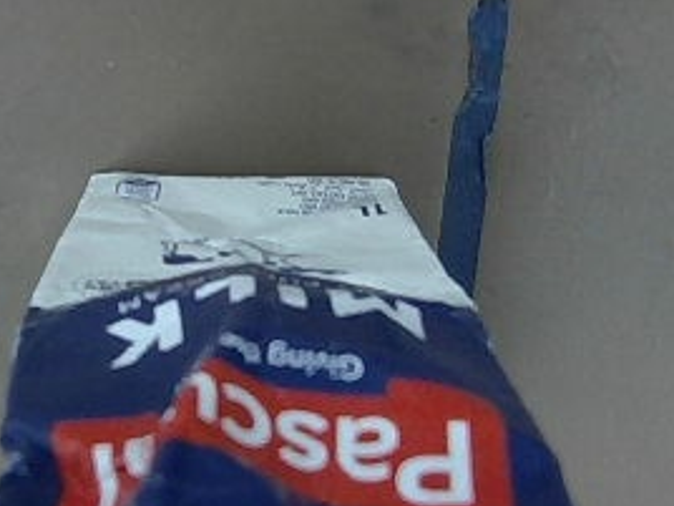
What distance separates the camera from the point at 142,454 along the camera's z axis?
126mm

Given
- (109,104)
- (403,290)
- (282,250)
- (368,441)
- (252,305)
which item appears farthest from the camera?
(109,104)

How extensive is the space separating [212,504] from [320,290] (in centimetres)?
5.3

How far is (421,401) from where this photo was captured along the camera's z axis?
5.28 inches

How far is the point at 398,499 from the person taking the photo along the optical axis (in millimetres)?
125

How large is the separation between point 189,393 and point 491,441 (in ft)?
0.109

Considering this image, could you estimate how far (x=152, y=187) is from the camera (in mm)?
264

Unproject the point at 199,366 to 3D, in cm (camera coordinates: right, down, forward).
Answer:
(-1.6, 1.3, 13.2)

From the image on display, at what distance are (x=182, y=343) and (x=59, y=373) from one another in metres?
0.017

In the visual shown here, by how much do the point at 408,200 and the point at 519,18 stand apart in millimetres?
49

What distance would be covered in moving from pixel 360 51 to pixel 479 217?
0.165ft

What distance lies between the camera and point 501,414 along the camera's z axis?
13.6 cm

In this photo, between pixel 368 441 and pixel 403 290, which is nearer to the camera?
pixel 368 441

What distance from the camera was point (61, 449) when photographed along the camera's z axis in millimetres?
129

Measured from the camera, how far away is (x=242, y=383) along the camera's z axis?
133 mm

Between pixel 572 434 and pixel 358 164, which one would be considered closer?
pixel 358 164

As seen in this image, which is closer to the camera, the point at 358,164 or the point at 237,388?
the point at 237,388

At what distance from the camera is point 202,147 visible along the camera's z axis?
280 mm

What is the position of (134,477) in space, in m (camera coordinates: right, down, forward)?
(-0.021, 0.024, 0.123)

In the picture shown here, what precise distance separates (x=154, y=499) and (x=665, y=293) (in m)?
0.215

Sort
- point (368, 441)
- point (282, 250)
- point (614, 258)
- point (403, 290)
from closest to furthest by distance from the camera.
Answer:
point (368, 441) → point (403, 290) → point (282, 250) → point (614, 258)

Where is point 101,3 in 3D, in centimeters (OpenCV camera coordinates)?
(-5.5, -5.8, 26.9)

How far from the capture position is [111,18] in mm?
270
